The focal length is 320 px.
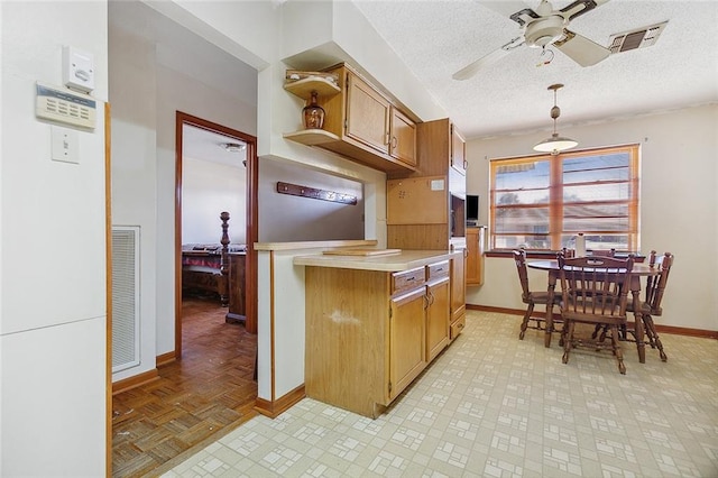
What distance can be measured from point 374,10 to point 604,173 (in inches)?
143

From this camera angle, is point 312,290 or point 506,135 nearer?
point 312,290

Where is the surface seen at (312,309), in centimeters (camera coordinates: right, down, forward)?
(-31, 47, 214)

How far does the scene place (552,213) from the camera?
434 cm

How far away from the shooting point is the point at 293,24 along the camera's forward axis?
202cm

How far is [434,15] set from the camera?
217 cm

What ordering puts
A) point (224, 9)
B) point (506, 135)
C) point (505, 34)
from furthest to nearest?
point (506, 135), point (505, 34), point (224, 9)

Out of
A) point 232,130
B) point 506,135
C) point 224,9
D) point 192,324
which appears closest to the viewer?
point 224,9

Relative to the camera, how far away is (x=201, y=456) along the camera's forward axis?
61.7 inches

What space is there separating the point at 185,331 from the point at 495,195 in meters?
4.44

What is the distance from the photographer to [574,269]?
2.86 m

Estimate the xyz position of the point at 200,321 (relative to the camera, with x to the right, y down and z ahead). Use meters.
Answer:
(-1.95, 1.01, 3.92)

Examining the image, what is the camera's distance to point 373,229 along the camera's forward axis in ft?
10.0

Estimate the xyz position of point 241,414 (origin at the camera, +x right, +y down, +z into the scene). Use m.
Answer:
(-0.71, 1.06, 1.92)

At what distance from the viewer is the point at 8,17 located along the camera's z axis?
1.01 meters

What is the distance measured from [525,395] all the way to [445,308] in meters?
0.89

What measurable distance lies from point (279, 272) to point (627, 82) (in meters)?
3.67

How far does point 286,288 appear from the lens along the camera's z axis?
2016mm

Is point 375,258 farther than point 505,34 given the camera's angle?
No

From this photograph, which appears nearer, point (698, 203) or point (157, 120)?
point (157, 120)

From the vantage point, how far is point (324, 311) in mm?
2086

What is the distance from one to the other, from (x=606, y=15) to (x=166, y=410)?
3.82 m

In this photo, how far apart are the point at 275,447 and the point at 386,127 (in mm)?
2276
